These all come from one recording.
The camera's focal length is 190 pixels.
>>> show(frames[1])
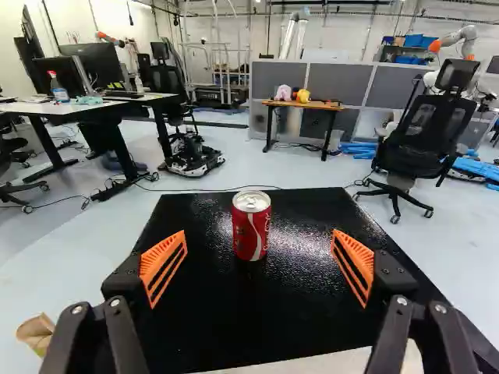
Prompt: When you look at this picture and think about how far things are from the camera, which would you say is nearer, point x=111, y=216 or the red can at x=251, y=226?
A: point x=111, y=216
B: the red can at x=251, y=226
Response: B: the red can at x=251, y=226

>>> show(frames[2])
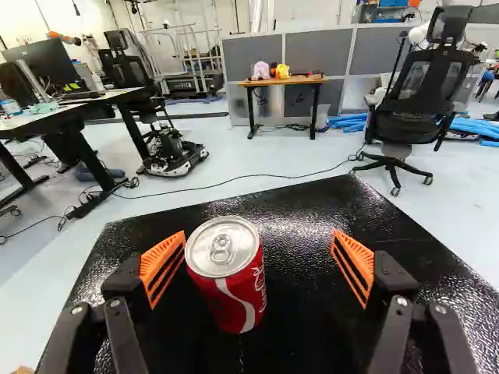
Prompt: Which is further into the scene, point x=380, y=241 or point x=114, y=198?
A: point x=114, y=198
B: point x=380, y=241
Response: A: point x=114, y=198

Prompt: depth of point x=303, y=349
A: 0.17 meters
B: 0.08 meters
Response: A: 0.17 meters

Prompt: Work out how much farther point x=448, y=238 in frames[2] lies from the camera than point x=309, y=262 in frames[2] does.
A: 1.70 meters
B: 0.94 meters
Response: B: 0.94 meters

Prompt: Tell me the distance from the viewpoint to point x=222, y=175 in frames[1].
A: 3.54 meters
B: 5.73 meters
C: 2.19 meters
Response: C: 2.19 meters

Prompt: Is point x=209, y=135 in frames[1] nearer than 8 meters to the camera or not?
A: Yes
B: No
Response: A: Yes

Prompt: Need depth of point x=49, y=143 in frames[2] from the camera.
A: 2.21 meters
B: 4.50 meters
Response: A: 2.21 meters

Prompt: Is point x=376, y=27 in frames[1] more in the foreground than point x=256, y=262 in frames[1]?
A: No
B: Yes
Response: A: No

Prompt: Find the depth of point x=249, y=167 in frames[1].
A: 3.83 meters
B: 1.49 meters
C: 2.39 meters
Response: C: 2.39 meters

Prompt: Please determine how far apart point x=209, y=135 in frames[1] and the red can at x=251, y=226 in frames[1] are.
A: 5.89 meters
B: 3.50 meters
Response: B: 3.50 meters

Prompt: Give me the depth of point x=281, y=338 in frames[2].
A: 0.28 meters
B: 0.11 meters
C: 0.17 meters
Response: C: 0.17 meters

